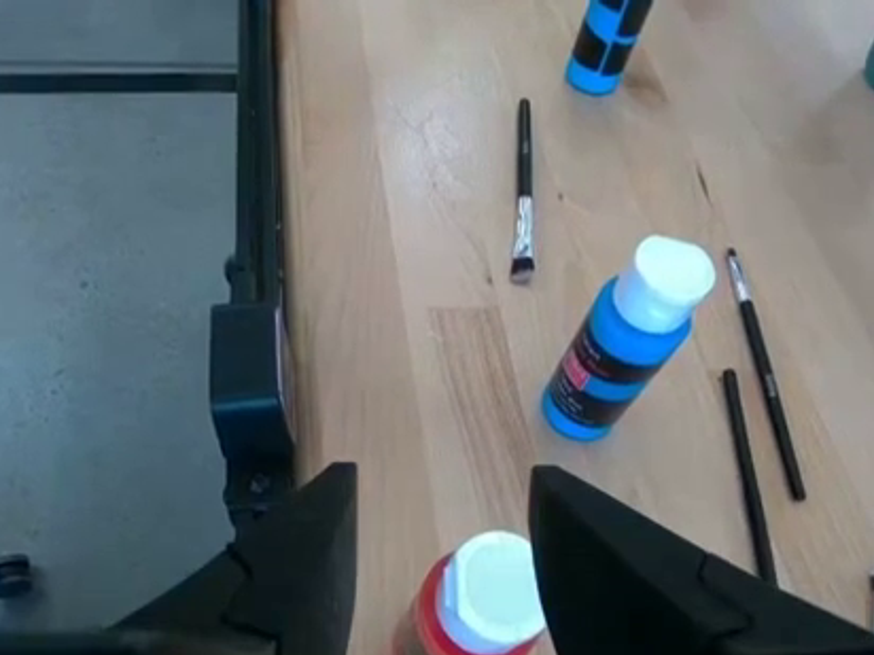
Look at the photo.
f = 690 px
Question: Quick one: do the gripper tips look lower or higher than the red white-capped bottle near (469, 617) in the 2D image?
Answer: higher

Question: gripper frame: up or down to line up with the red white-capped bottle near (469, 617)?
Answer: down

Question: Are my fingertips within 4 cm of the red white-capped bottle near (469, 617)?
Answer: no

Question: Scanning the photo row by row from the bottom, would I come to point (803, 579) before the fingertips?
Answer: yes

